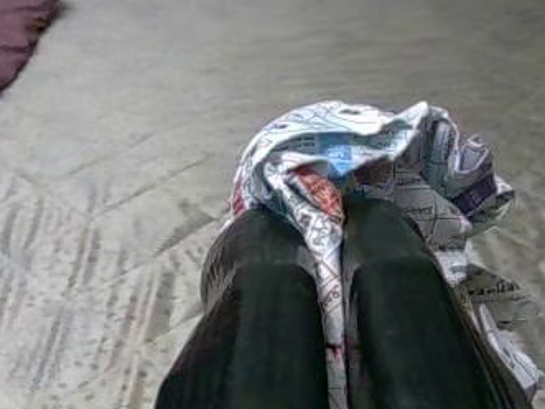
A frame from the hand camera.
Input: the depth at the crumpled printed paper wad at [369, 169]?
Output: 9.6 cm
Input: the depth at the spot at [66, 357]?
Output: 58.5 cm
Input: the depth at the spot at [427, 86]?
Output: 101.8 cm
